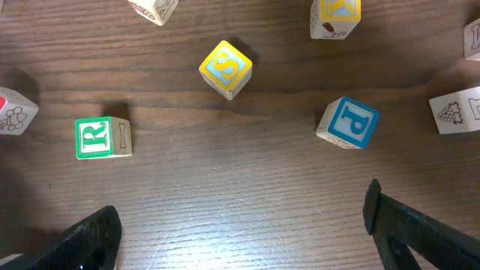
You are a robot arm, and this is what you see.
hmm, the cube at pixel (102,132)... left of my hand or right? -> Left.
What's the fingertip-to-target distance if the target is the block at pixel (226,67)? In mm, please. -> 120 mm.
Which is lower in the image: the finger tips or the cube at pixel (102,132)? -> The finger tips.
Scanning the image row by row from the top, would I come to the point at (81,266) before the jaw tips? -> No.
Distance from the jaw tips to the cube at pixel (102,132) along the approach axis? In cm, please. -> 9.1 cm.
